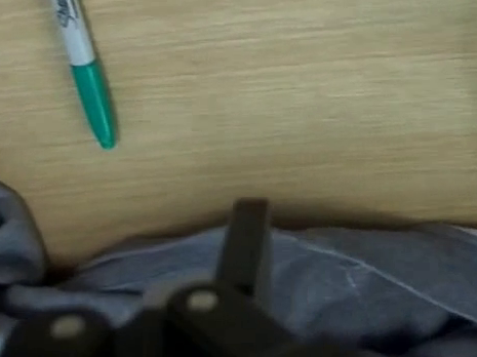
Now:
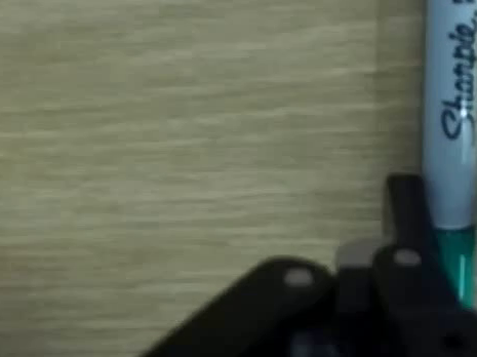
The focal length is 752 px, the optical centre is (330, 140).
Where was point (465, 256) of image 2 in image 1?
[91, 76]
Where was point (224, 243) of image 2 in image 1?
[5, 75]
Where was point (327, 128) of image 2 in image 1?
[30, 21]
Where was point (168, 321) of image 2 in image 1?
out of view
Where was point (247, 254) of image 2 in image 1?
[17, 79]
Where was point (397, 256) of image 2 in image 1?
on the gripper
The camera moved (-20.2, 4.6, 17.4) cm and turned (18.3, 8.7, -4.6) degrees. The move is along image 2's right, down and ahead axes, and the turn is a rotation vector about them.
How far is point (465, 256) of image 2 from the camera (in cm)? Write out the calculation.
Same point in image 1: (91, 76)
Lens distortion: small
With the camera's turn undone = (91, 76) rotated by (-18.3, -8.7, 4.6) degrees = (-53, 298)
Shift in x = -53 - 465 = -518 px
Pixels from centre = -53 - 330 = -383 px
Depth = (focal length × move right - pixels from centre × move ahead) / shift = (752 × (-20.2) - (-383) × 17.4) / (-518) = (-15190.4 - (-6664.2)) / (-518) = -8526.2 / (-518) = 16.5 cm
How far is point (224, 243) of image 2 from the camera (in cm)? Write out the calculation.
Same point in image 1: (5, 75)
Lens distortion: small
With the camera's turn undone = (5, 75) rotated by (-18.3, -8.7, 4.6) degrees = (-153, 289)
Shift in x = -153 - 224 = -377 px
Pixels from centre = -153 - 330 = -483 px
Depth = (focal length × move right - pixels from centre × move ahead) / shift = (752 × (-20.2) - (-483) × 17.4) / (-377) = (-15190.4 - (-8404.2)) / (-377) = -6786.2 / (-377) = 18.0 cm
